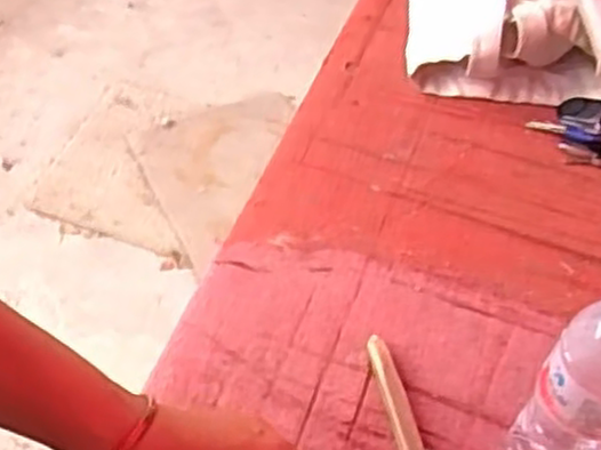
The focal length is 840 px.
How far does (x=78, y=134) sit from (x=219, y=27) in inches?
19.19

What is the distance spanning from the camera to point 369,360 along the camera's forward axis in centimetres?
69.2

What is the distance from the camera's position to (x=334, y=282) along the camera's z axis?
0.740 m

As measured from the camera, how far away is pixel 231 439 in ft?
1.353

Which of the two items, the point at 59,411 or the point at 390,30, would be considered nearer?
the point at 59,411

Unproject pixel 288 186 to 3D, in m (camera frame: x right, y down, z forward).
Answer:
(-0.012, -0.037, 0.811)

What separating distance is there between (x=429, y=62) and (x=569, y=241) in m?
0.239

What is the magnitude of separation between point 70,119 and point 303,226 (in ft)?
4.213

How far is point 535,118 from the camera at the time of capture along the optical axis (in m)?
0.868

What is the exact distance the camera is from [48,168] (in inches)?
71.40

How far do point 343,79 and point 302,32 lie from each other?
125.9 cm

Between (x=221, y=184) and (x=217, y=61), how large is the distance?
0.428 m

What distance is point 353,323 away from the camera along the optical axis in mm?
713

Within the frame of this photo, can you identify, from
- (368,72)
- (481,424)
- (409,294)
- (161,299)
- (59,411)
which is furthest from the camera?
(161,299)

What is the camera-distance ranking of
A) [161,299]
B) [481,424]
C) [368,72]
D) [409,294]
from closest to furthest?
[481,424] < [409,294] < [368,72] < [161,299]

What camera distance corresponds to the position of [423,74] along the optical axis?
892mm

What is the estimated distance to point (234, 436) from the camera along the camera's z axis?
416 millimetres

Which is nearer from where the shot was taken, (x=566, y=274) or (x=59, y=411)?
(x=59, y=411)

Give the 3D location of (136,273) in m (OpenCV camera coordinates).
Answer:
(-0.327, 0.097, 1.644)

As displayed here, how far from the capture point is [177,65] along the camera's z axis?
201.8 centimetres

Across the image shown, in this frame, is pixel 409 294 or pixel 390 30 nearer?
pixel 409 294

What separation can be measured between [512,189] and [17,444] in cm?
93.7

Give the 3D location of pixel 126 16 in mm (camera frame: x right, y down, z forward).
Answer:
(-442, -528, 2104)
